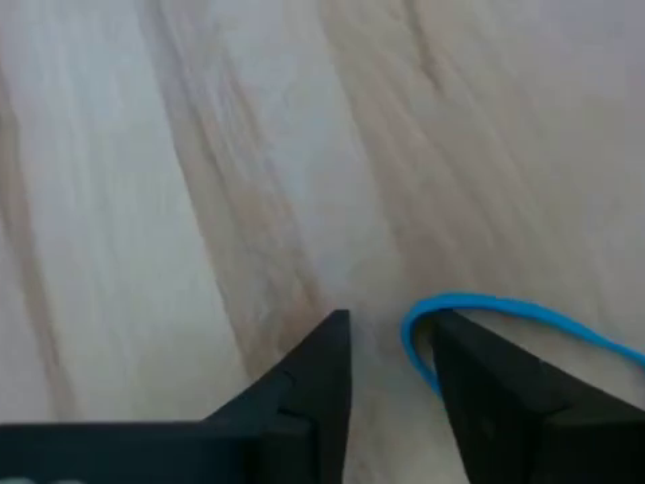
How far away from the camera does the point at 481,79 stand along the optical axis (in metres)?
0.115

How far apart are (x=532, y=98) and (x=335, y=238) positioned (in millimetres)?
66

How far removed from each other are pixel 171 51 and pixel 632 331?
0.142 m

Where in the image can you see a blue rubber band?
[551,316]

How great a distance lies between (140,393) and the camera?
0.358 feet

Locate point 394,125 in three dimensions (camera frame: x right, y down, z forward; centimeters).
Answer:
(1.9, -3.1, 11.4)

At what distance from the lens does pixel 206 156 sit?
0.373 feet

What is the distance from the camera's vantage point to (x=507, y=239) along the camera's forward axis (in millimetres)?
111

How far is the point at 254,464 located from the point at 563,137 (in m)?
0.115

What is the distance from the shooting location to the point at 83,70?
11.6 cm

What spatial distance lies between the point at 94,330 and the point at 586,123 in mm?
139

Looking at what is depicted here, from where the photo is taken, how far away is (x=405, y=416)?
10.8 centimetres

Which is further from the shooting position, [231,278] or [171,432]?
[231,278]

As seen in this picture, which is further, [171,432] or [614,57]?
[614,57]

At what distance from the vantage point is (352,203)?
11.2 centimetres

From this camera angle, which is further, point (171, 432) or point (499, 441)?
point (499, 441)

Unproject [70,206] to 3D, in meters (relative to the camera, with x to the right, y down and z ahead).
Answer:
(-0.063, -0.009, 0.113)

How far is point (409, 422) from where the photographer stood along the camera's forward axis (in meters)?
0.108
